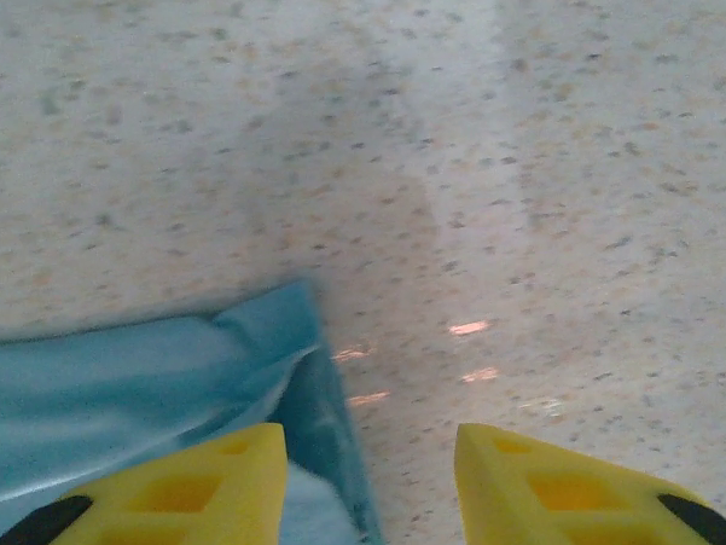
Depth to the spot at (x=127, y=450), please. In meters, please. 0.142 meters from the camera.
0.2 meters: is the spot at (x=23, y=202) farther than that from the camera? no
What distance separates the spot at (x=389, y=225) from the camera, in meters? Around 0.135 meters.
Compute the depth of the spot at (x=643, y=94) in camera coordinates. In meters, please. The camera is 0.127 meters from the spot at (x=643, y=94).
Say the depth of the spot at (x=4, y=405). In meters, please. 0.138 meters.
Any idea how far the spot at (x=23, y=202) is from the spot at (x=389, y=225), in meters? ~0.100 meters
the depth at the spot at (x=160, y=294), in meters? Somewhere near 0.138 meters.
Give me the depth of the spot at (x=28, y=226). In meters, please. 0.129 meters.
